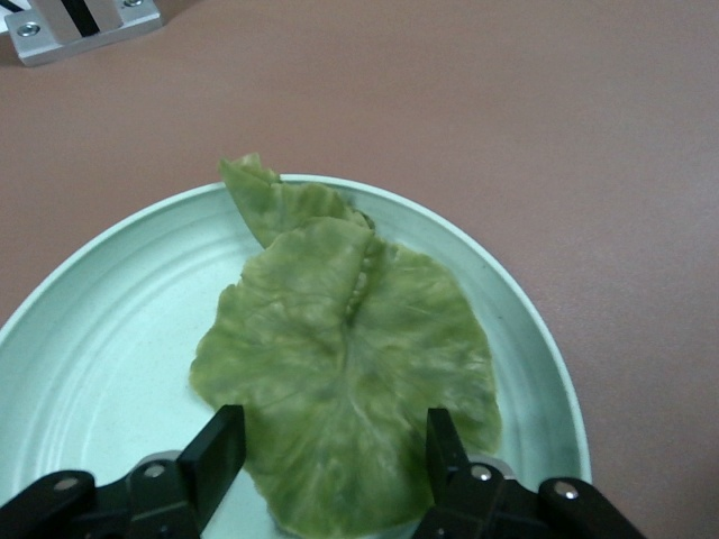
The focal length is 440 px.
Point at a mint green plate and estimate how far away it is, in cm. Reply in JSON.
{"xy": [98, 398], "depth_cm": 15.9}
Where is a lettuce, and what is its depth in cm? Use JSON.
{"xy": [343, 334], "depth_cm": 16.8}
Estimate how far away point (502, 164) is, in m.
0.221
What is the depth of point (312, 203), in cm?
17.2
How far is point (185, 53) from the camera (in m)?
0.252
